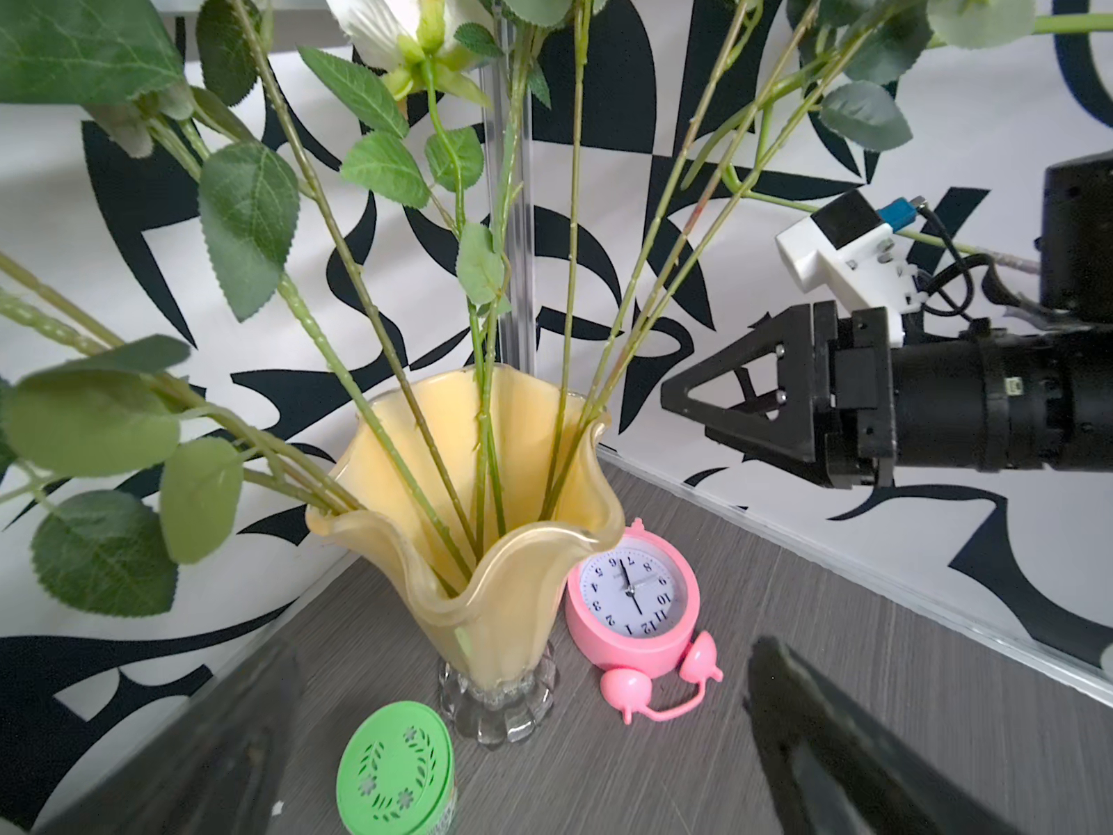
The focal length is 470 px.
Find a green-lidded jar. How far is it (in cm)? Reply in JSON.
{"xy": [398, 763], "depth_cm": 27.9}
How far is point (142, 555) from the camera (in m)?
0.138
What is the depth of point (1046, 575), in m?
0.392
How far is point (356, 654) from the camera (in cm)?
38.2
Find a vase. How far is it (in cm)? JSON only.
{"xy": [523, 552], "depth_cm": 19.0}
